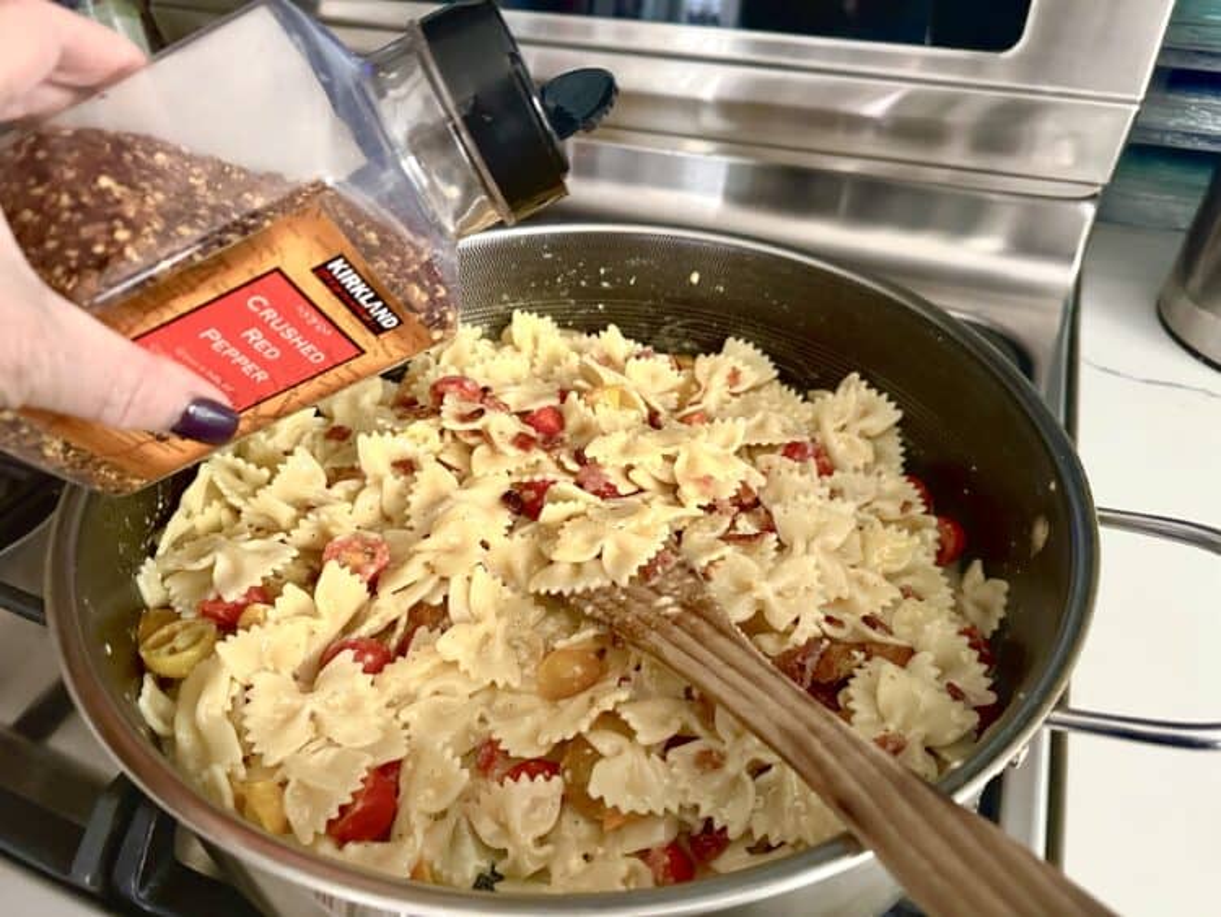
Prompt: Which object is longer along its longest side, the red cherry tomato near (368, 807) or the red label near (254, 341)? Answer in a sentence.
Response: I'd go with the red label.

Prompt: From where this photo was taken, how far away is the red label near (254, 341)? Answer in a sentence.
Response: The depth is 42.2 centimetres.

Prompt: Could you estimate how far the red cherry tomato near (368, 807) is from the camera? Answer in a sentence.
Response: It's roughly 47.1 centimetres from the lens.

